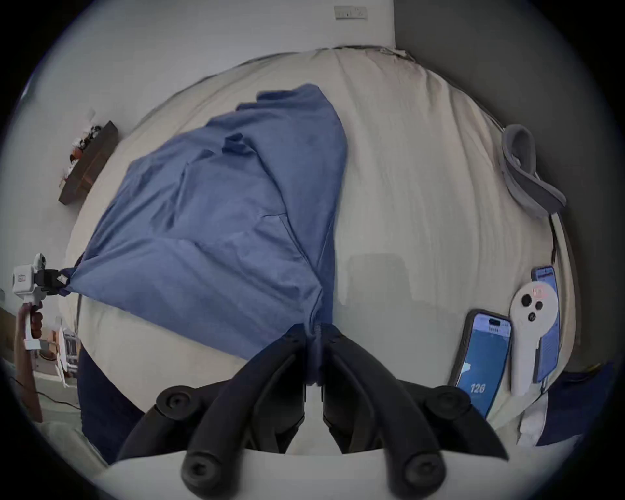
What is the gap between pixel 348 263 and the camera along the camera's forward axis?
0.18m

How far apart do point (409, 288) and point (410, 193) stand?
0.367ft

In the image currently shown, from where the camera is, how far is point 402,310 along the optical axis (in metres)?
0.16

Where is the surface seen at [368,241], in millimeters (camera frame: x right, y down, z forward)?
(57, -9, 184)

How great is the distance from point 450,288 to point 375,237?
0.10 meters

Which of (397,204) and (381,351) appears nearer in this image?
(381,351)

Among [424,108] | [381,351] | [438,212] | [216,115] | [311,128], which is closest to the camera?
[381,351]

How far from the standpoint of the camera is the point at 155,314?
0.584 ft

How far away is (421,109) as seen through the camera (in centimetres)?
26.2

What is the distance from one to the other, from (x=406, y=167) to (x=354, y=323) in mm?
202

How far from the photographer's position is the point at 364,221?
19.1 cm

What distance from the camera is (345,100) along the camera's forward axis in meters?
0.29

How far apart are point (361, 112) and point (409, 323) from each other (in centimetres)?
33.9

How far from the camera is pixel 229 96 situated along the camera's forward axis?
16.32 inches

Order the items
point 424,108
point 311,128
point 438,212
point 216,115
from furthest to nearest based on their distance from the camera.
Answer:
point 216,115 > point 424,108 > point 311,128 > point 438,212

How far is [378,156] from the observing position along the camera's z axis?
0.22 m

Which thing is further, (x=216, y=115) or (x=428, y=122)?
(x=216, y=115)

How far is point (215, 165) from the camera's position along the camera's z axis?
229 millimetres

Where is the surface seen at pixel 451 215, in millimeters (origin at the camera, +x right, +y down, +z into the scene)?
(167, -42, 179)

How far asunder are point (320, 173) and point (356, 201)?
0.167ft

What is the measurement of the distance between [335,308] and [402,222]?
0.376ft

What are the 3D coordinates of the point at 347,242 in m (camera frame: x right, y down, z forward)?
(0.036, -0.008, 0.187)

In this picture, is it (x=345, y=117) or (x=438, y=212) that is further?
(x=345, y=117)
